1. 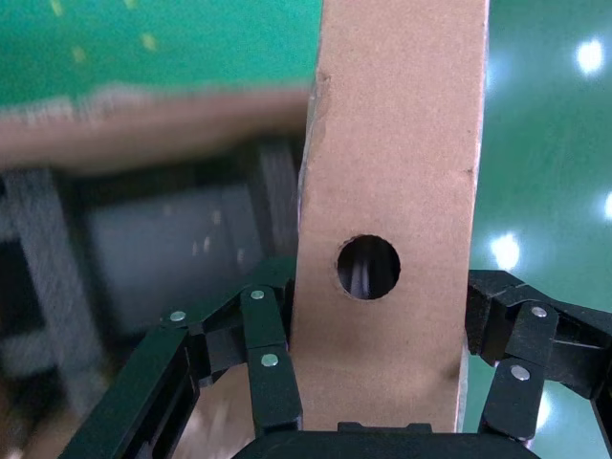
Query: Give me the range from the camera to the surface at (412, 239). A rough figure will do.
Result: 11 cm
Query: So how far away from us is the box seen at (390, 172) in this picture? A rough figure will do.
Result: 12 cm
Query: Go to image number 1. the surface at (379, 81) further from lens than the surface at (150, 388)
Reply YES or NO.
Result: YES
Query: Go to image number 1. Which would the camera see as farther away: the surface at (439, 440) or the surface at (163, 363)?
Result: the surface at (163, 363)
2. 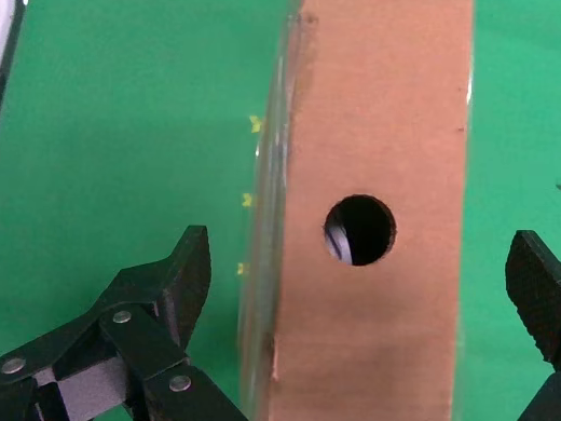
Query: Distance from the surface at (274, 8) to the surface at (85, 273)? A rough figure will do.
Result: 21 cm
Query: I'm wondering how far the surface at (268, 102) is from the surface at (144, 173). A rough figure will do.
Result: 9 cm
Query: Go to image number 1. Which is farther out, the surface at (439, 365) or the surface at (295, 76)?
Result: the surface at (295, 76)
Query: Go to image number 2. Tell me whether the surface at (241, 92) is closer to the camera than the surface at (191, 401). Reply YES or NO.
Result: NO
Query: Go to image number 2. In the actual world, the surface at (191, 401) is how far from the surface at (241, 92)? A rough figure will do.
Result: 26 cm
